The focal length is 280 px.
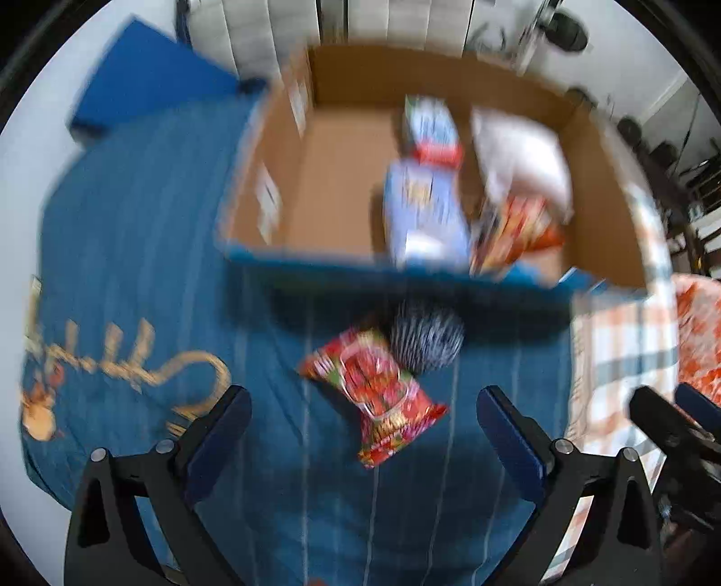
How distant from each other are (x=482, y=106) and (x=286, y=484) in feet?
1.490

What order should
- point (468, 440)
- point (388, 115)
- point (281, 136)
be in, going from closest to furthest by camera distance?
point (281, 136), point (468, 440), point (388, 115)

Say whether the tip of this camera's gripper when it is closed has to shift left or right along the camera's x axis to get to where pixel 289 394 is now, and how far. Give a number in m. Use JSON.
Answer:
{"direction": "left", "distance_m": 0.064}

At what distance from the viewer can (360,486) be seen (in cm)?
21.9

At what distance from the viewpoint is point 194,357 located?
0.762 ft

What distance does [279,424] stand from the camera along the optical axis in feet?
0.741

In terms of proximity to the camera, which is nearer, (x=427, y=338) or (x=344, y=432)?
(x=427, y=338)

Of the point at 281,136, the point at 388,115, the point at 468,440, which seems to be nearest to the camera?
the point at 281,136

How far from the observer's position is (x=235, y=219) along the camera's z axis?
152 millimetres

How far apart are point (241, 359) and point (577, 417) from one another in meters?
0.371

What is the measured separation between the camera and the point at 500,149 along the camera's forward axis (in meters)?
0.230

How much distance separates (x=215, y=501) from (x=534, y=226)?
16.56 inches

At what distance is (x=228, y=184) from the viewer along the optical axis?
263 millimetres

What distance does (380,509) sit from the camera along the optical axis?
214 millimetres

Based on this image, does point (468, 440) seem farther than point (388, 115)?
No

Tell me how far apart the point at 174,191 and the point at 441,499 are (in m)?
0.451

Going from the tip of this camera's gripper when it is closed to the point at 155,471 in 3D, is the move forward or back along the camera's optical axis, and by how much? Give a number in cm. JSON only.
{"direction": "back", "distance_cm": 8.1}

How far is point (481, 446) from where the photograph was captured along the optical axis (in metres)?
0.228

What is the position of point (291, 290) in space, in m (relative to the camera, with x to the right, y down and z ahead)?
(-0.064, -0.013, 0.245)

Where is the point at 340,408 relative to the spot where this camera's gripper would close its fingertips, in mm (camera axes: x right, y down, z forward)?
(-19, 55, 100)

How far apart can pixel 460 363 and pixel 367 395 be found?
95 mm

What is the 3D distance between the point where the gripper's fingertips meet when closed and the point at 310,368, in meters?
0.110

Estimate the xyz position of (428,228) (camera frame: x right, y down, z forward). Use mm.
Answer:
(55, -65, 222)

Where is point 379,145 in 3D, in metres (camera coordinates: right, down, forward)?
(0.019, -0.184, 0.280)

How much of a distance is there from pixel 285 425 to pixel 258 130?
9.60 inches

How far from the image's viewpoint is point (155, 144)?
263mm
